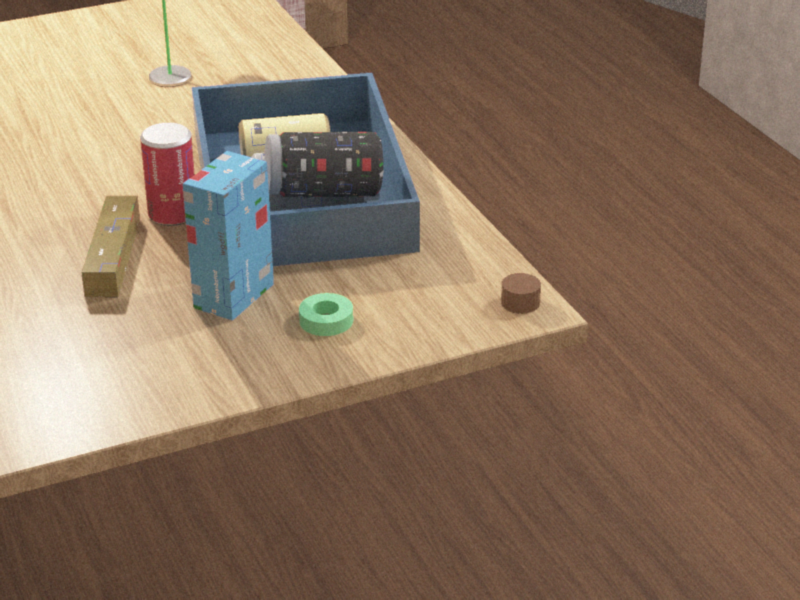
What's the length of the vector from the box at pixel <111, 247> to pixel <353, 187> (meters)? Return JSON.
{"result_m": 0.31}
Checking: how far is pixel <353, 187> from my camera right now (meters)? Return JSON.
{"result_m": 2.14}
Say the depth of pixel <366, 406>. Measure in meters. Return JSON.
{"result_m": 3.23}
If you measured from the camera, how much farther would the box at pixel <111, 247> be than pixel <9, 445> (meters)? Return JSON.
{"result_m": 0.27}
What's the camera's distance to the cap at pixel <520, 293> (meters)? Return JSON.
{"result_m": 2.02}
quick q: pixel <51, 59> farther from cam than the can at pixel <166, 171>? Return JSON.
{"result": true}
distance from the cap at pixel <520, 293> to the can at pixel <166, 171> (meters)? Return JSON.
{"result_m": 0.49}
